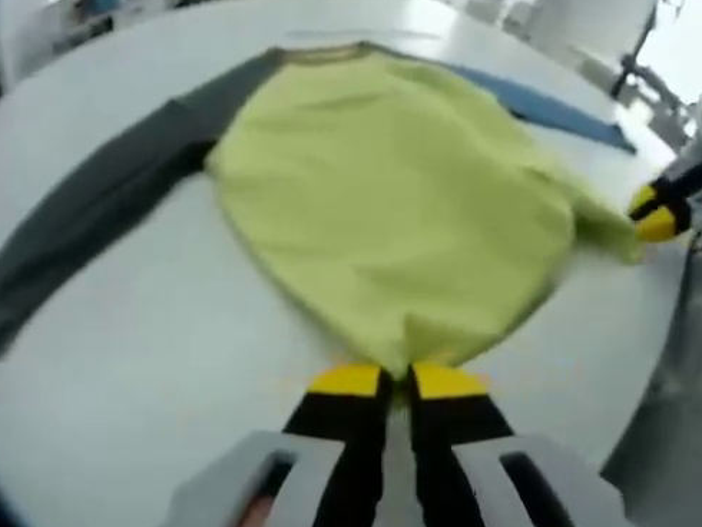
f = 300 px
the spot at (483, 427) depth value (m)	0.068
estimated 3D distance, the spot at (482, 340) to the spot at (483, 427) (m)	0.073
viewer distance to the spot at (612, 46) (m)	2.111
